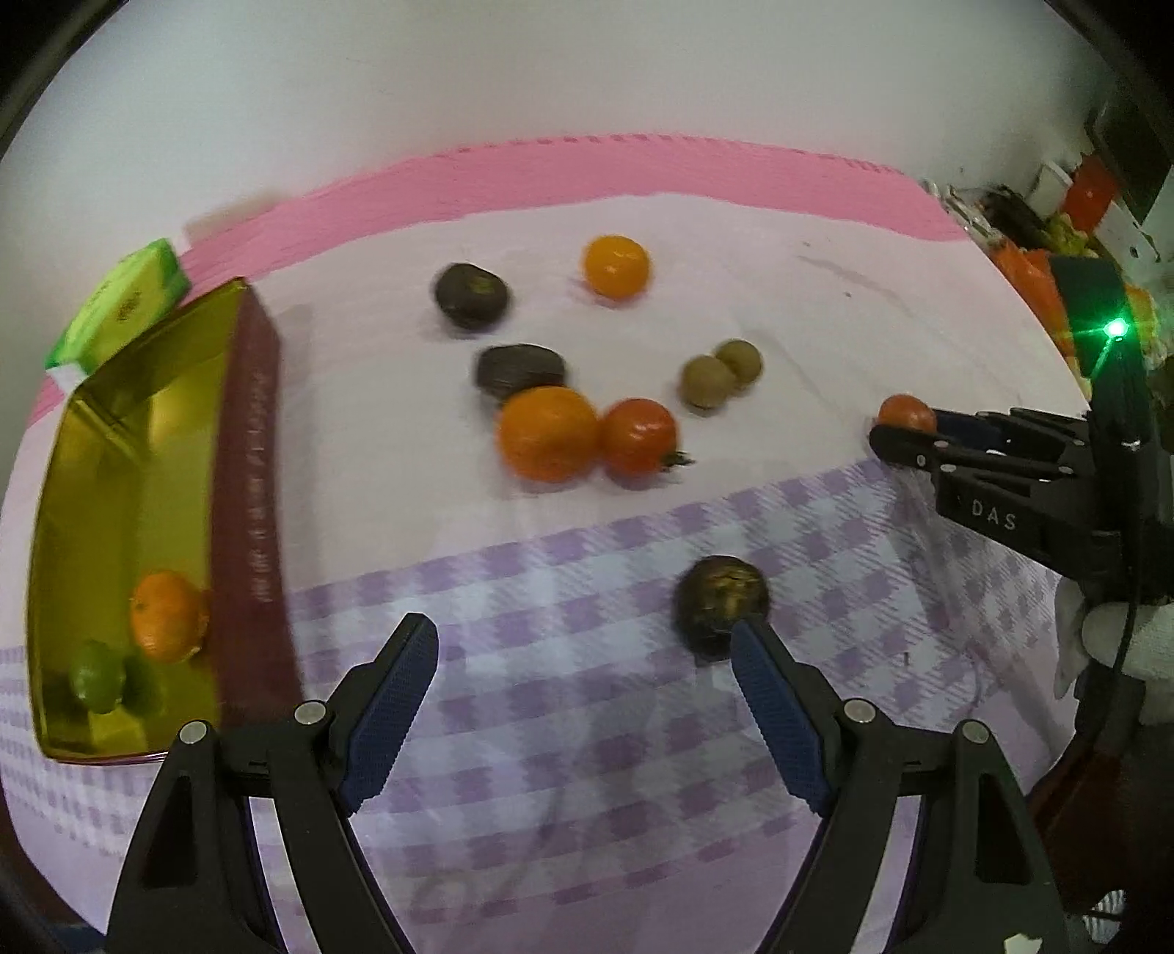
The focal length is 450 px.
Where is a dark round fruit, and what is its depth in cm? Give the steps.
Location: (723, 602)
Edge pixels: (679, 638), (756, 567)
Apparent size = sqrt((756 - 679)^2 + (638 - 567)^2) = 105 px
Real size ≈ 3.6 cm
Depth = focal length * real size / apparent size = 450 * 3.6 / 105 = 15.4 cm
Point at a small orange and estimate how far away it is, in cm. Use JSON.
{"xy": [617, 265], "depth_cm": 21.1}
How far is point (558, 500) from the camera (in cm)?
17.8
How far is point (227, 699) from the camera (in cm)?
9.2
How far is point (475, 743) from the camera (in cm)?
13.7
